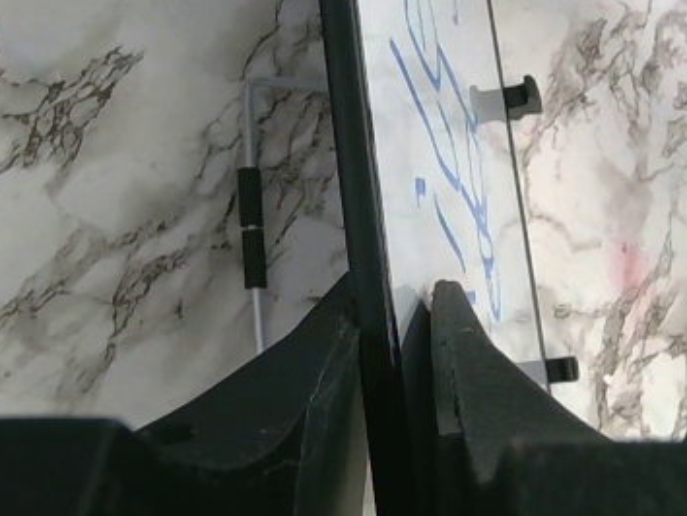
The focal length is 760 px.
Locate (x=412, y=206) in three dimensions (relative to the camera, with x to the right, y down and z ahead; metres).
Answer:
(0.013, -0.010, 0.141)

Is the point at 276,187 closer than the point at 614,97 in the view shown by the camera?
Yes

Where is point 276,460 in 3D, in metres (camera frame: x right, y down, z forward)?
(-0.006, 0.017, 0.067)

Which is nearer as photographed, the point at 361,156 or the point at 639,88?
the point at 361,156

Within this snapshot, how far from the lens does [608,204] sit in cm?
46.1

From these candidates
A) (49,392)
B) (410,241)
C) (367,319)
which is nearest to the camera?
(367,319)

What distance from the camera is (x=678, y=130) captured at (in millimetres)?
502

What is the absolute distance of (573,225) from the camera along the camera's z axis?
1.459ft

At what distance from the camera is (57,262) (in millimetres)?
315

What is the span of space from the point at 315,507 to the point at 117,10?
30.4cm

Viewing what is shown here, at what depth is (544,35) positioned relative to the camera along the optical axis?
0.46 m

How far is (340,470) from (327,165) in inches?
11.05

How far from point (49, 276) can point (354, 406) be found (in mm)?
228

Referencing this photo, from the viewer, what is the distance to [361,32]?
0.12 metres

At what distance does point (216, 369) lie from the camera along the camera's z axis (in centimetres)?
33.8

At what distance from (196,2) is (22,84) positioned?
0.09m

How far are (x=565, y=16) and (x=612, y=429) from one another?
0.26 m

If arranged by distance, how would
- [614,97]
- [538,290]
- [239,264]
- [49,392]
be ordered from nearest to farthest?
[49,392]
[239,264]
[538,290]
[614,97]

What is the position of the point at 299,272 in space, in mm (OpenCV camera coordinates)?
(-20, 6, 361)

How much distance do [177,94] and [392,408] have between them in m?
0.27

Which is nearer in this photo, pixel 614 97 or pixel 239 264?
pixel 239 264

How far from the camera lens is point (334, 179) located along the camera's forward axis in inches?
14.80

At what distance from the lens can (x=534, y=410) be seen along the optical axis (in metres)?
0.08
